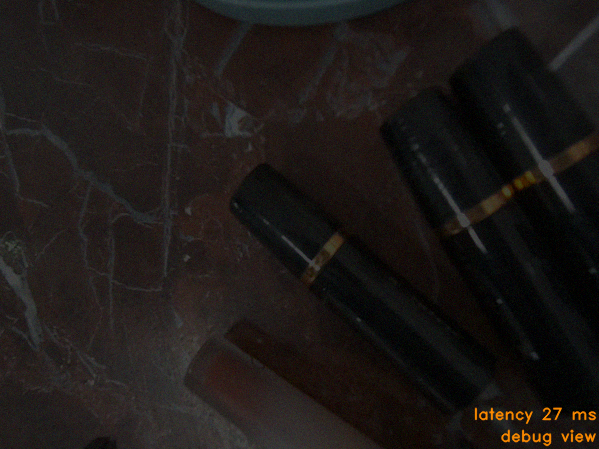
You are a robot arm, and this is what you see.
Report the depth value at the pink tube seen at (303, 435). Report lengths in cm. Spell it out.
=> Ten centimetres
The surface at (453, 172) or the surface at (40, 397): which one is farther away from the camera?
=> The surface at (40, 397)
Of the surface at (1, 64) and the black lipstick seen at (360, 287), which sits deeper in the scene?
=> The surface at (1, 64)
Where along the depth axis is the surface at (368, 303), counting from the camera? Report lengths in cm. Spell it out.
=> Nine centimetres
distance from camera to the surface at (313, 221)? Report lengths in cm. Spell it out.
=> Ten centimetres
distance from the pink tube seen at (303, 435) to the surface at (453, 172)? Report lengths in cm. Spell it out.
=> Eight centimetres
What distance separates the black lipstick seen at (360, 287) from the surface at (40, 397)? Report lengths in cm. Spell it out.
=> Fourteen centimetres
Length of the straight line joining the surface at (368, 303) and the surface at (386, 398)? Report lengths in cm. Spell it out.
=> Four centimetres
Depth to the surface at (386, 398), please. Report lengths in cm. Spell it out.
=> Eleven centimetres
